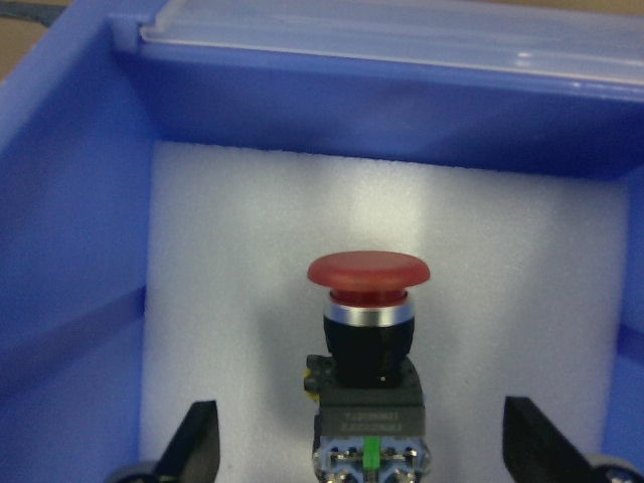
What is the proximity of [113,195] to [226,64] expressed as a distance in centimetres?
5.1

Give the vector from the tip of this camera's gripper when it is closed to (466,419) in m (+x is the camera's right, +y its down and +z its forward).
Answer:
(0.042, 0.010, 0.018)

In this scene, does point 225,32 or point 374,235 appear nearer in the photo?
point 225,32

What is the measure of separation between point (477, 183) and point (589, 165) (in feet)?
0.126

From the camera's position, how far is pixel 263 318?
6.91 inches

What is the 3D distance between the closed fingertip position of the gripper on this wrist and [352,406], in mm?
18

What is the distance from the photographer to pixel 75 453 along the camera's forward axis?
132 millimetres

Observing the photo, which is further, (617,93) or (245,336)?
(245,336)

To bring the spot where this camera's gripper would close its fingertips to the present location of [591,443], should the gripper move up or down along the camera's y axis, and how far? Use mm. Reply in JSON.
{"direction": "down", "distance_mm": 20}

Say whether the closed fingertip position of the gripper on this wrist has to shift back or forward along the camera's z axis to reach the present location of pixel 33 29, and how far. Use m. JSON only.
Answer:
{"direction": "forward", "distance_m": 0.034}

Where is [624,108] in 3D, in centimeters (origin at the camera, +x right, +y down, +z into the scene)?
(8.7, -3.9, 13.5)

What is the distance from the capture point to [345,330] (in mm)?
144

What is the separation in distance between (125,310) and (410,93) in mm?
115

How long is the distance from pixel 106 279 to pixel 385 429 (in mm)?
97

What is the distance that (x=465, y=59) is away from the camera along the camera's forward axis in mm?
130

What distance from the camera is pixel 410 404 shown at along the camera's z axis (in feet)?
0.473

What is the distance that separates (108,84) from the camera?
12.8 cm

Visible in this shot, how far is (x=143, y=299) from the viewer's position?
0.562ft

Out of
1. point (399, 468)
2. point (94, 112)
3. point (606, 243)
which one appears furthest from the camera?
point (606, 243)

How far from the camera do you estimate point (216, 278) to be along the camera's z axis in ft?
0.571

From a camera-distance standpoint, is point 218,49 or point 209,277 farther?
point 209,277

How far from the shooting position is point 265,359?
0.177 metres

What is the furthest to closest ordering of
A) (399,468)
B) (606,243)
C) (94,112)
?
(606,243) > (399,468) > (94,112)

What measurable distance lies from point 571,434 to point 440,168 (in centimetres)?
11.3

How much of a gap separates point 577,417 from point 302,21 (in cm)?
17.2

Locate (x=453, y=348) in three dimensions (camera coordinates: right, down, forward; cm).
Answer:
(4.9, 4.0, 17.6)

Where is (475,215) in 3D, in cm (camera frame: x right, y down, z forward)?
(5.6, -1.0, 17.3)
